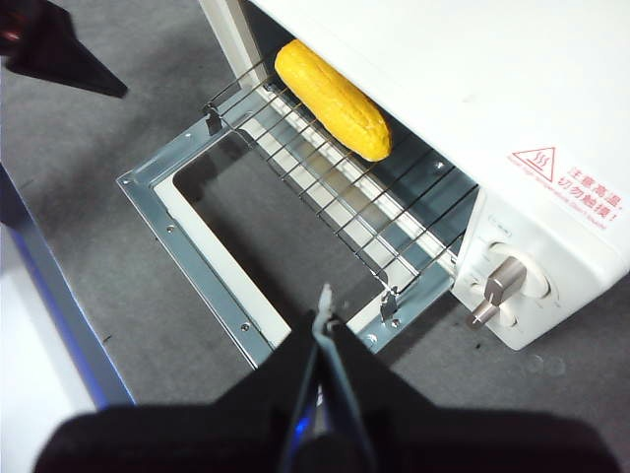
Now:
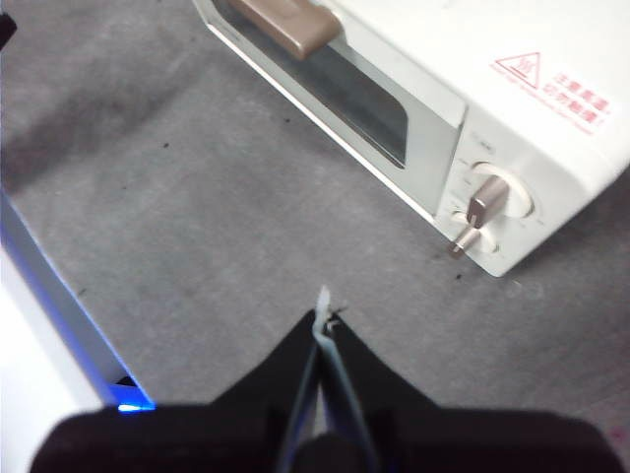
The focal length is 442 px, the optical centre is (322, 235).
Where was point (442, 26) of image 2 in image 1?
[462, 118]
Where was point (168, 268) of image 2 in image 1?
[191, 320]
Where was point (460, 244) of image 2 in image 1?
[478, 317]
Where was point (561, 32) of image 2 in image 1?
[576, 127]
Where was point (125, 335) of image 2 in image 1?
[144, 385]
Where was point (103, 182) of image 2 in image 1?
[138, 233]
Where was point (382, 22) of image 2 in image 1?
[406, 111]
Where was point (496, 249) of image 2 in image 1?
[515, 324]
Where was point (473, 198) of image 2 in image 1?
[491, 278]
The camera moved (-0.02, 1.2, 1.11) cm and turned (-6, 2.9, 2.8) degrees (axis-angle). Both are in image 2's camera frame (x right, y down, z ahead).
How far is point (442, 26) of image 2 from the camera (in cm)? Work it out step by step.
Same point in image 1: (462, 118)
Lens distortion: small
Without the rotation = (462, 118) rotated by (6, -2.9, -2.8) degrees = (435, 63)
Parallax in y = 63 − 26 = 37 px
Pixels from centre = 63 − 235 = -172 px
Depth = (focal length × move down − pixels from centre × move ahead) / parallax = (442 × 1.2 − (-172) × 1.11) / 37 = (530.4 − (-190.92)) / 37 = 721.32 / 37 = 19.5 cm
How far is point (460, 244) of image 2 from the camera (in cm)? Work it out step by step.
Same point in image 1: (478, 317)
Lens distortion: small
Without the rotation = (478, 317) rotated by (6, -2.9, -2.8) degrees = (454, 262)
Parallax in y = 262 − 244 = 18 px
Pixels from centre = 262 − 235 = 27 px
Depth = (focal length × move down − pixels from centre × move ahead) / parallax = (442 × 1.2 − 27 × 1.11) / 18 = (530.4 − 29.97) / 18 = 500.43 / 18 = 27.8 cm
